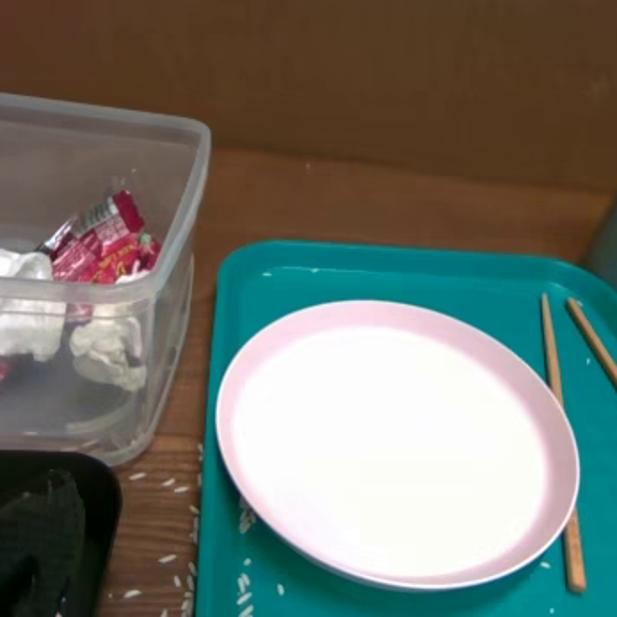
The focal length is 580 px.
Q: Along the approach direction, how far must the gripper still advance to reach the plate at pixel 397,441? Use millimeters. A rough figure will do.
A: Looks like 172 mm.
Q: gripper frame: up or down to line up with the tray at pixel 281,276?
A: For pointing at the tray at pixel 281,276, the required vertical shift in the gripper frame is down.
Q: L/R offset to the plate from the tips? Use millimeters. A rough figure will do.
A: From here, 19 mm right.
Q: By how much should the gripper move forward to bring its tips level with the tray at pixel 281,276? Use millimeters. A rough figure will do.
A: Roughly 310 mm.
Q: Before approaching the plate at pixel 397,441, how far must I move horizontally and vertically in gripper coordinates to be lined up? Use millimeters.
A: The gripper should go 19 mm right and 132 mm down.
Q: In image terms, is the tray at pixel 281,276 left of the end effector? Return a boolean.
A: true
